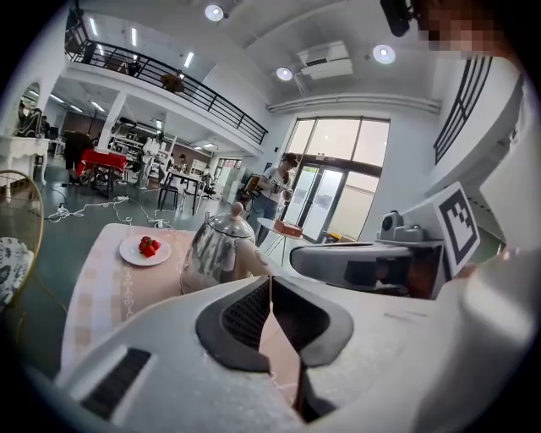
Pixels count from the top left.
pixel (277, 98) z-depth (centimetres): 413.0
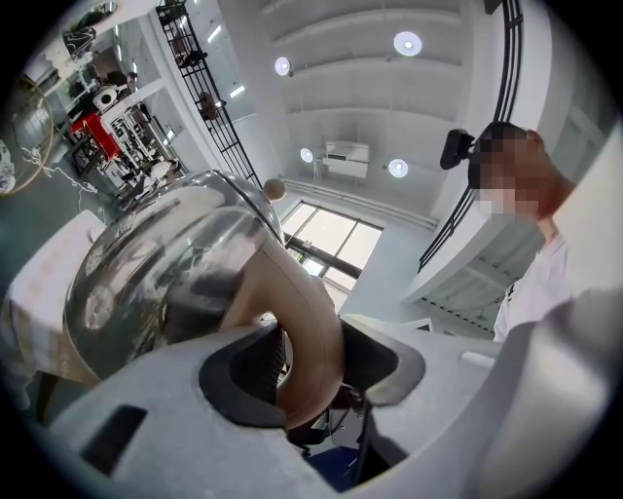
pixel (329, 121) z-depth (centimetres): 364.2
